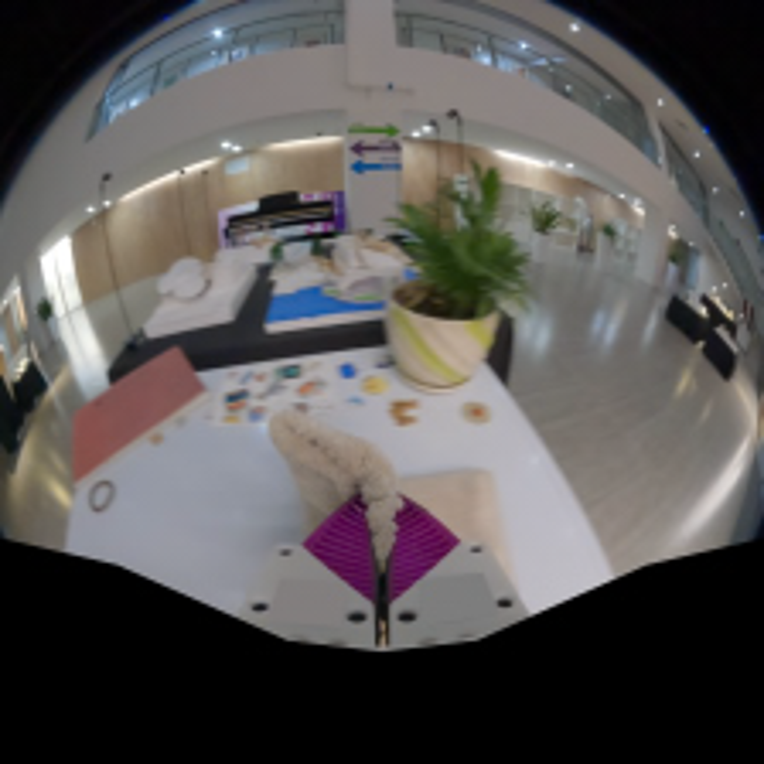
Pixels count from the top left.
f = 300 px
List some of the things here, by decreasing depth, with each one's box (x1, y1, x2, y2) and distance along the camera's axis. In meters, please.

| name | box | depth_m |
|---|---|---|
| potted green plant | [597, 222, 617, 259] | 4.167 |
| potted green plant | [529, 201, 563, 263] | 3.740 |
| directional arrow sign | [351, 140, 399, 157] | 2.543 |
| small colorful sticker | [362, 375, 389, 396] | 0.517 |
| small colorful sticker | [464, 402, 491, 423] | 0.464 |
| potted green plant | [385, 164, 529, 392] | 0.387 |

